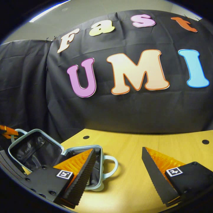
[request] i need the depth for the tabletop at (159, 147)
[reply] 44.8 centimeters
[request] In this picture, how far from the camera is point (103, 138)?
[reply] 70.1 centimeters
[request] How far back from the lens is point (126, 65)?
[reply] 55.4 centimeters
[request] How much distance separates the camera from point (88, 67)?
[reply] 63.4 centimeters
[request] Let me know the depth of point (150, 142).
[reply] 52.3 centimeters
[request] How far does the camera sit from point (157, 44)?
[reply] 44.8 centimeters
